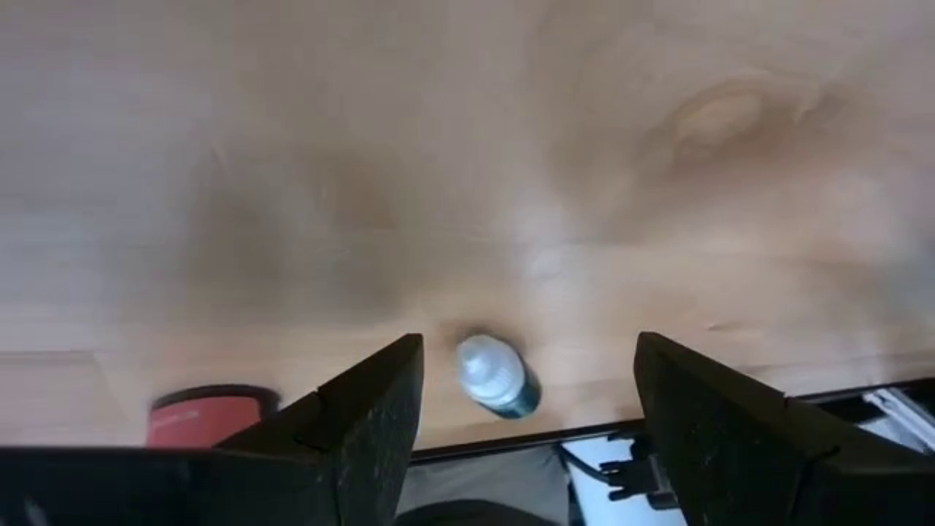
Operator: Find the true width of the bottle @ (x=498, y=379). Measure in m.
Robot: Something like 0.017 m.
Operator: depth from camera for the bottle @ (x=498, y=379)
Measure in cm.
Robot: I'd estimate 12.7 cm.
